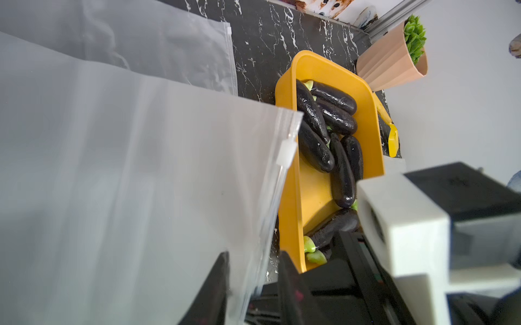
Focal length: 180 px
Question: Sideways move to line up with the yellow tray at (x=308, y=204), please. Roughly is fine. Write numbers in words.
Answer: One hundred two millimetres right

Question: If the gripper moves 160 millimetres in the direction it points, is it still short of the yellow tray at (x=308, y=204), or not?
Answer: Yes

